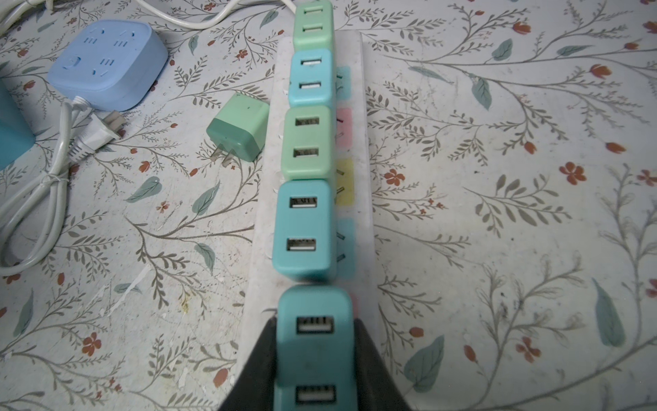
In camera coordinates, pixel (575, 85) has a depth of 195 mm.
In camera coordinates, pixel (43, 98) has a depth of 274 mm.
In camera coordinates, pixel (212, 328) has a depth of 161 mm.
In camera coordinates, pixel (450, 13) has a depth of 244 mm.
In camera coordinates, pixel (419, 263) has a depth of 160 mm.
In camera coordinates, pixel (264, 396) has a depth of 56 mm.
